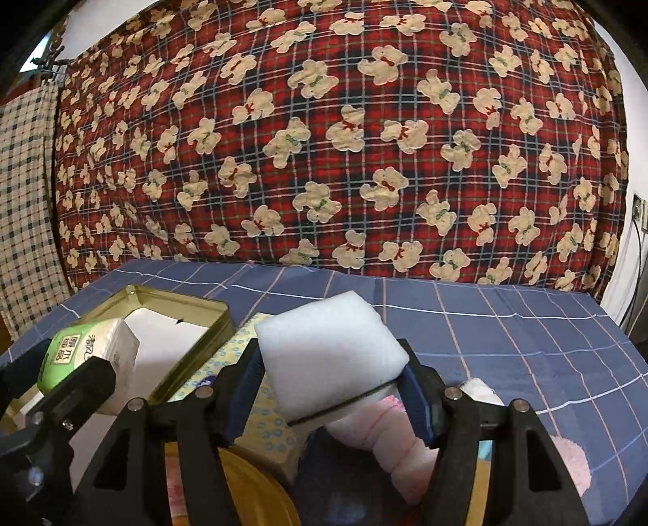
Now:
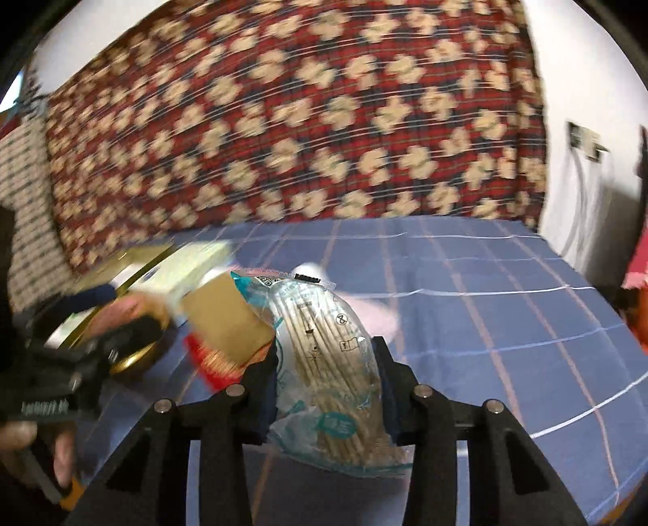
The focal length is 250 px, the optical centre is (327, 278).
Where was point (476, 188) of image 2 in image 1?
[565, 260]
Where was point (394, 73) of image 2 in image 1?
[517, 118]
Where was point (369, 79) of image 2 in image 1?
[493, 118]
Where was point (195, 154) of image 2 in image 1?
[253, 159]
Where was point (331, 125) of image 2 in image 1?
[449, 163]
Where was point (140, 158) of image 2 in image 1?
[169, 151]
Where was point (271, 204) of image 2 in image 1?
[353, 248]
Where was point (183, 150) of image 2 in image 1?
[236, 151]
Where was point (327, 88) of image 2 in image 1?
[447, 115]
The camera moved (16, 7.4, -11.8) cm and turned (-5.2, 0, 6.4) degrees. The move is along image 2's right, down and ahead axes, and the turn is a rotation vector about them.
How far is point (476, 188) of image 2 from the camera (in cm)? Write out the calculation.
Match in image 1: (565, 260)
Lens distortion: too large to triangulate
Depth by eye: about 45.3 cm
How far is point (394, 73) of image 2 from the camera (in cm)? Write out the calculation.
Match in image 1: (517, 118)
Lens distortion: too large to triangulate
Depth by eye: about 35.5 cm
